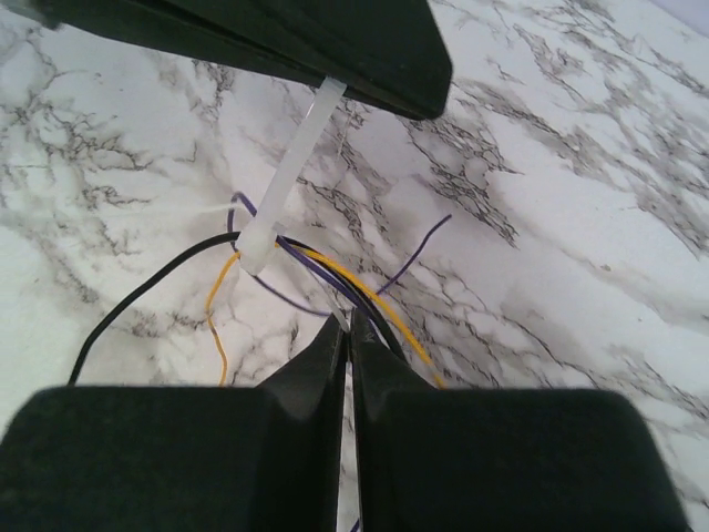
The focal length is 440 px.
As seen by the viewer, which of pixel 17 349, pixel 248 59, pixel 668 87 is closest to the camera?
pixel 248 59

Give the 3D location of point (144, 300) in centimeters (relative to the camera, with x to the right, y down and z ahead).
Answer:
(-10.2, 1.6, 20.9)

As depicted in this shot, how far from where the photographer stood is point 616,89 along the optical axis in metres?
0.335

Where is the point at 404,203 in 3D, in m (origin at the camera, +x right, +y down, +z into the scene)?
(0.028, -0.038, 0.256)

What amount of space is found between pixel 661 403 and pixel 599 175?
148 mm

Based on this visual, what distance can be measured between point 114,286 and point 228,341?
0.063 metres

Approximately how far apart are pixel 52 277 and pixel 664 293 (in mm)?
329

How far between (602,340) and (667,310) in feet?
0.164

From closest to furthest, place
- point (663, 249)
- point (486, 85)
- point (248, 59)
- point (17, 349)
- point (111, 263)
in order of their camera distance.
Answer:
point (248, 59), point (17, 349), point (111, 263), point (663, 249), point (486, 85)

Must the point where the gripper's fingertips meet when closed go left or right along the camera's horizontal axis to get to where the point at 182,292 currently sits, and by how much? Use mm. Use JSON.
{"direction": "left", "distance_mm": 80}

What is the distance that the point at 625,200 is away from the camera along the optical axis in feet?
0.921

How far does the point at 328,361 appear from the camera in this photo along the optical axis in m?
0.096

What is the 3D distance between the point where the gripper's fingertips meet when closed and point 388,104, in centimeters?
7.7

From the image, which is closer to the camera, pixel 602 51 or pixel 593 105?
pixel 593 105

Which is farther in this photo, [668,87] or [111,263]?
[668,87]

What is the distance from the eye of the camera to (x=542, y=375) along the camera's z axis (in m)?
0.217

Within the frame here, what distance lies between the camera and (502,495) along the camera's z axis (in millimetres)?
29

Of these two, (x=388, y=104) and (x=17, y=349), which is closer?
(x=388, y=104)

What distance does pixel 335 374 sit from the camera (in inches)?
3.60

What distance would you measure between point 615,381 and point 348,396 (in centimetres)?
19.9

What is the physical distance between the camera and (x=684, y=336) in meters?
0.238

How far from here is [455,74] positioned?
31.7 centimetres

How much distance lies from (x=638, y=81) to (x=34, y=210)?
1.401ft

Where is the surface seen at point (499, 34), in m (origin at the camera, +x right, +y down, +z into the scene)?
(0.115, -0.188, 0.347)

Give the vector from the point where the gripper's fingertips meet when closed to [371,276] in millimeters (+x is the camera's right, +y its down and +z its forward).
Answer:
(14, -14, 81)

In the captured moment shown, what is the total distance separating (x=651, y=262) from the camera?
259 mm

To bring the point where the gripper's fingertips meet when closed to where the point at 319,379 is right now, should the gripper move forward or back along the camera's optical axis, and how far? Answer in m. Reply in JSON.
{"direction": "back", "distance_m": 0.063}
